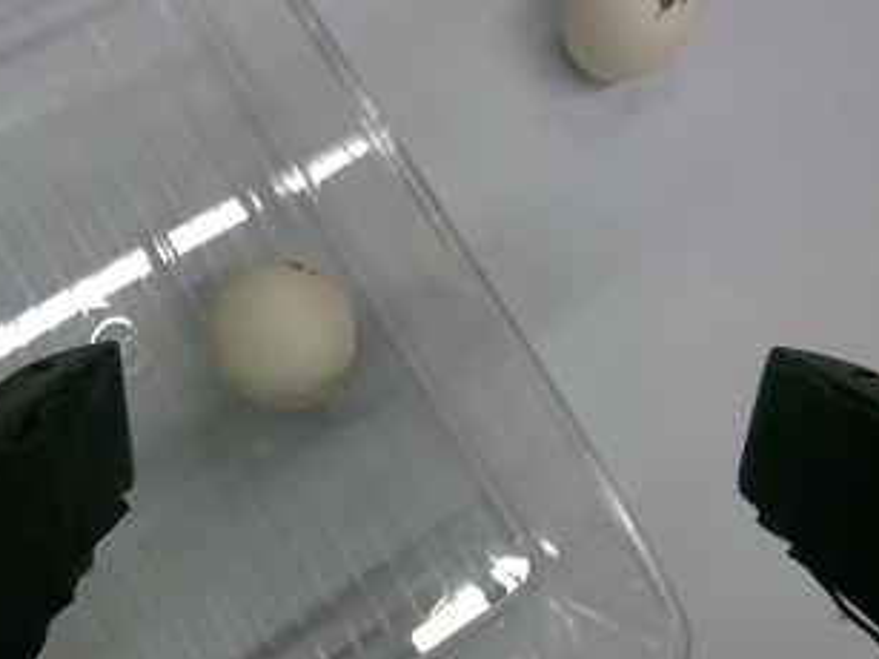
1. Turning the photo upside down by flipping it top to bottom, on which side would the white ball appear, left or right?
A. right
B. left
B. left
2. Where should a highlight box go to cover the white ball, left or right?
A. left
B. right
A. left
